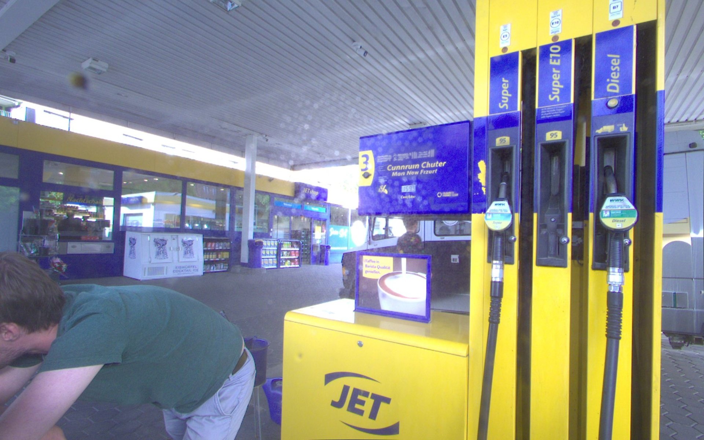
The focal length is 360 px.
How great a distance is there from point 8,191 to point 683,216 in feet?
36.0

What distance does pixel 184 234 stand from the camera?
10.5 metres

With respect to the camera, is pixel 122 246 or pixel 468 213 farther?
pixel 122 246

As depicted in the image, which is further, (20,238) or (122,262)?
(122,262)

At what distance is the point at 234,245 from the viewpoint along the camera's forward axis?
1298cm

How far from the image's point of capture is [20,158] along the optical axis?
806 centimetres

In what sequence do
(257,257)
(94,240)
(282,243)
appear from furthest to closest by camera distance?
(282,243), (257,257), (94,240)

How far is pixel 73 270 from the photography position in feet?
29.2

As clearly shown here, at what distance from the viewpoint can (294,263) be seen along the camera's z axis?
14953 millimetres

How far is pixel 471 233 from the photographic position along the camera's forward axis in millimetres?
1182

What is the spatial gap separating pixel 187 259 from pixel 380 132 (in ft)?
33.7

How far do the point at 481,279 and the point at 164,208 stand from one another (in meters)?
14.5

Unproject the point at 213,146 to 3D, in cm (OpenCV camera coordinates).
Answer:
(-537, -299, 1390)

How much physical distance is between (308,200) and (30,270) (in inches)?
408

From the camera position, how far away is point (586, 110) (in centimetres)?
103

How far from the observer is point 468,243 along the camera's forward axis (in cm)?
136

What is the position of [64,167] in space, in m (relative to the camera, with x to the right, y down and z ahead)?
(-8.02, -1.59, 10.04)

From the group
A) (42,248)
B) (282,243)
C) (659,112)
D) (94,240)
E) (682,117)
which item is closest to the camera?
(682,117)

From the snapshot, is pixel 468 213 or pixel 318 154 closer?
pixel 468 213

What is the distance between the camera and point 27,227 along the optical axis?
7.50 metres

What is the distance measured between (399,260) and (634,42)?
3.88 m

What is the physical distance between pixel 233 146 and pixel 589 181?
14.5 metres

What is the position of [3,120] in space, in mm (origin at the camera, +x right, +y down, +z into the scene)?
(-7494, -2199, 7739)
